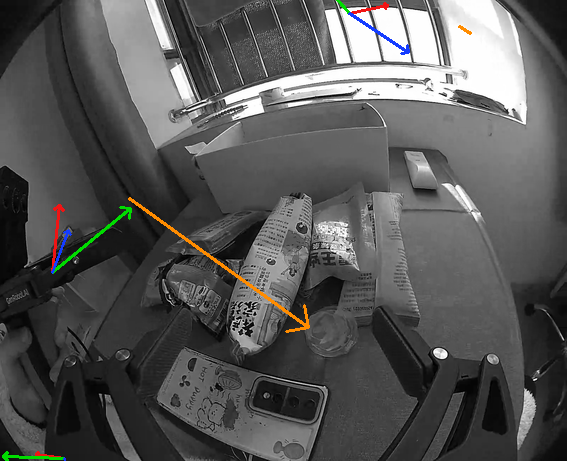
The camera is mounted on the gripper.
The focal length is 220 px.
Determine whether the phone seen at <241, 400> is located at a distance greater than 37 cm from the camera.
nope
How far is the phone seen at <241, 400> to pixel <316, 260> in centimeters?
14.6
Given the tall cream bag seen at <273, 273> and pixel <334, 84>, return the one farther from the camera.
pixel <334, 84>
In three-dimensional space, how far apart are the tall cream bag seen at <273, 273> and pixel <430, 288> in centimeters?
16.3
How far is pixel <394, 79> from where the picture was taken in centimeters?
66.2
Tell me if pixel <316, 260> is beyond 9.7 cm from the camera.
yep
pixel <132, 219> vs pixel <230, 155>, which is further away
pixel <132, 219>
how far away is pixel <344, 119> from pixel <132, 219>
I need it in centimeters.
77.3
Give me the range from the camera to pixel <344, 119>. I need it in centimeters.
37.8
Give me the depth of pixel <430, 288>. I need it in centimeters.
18.3
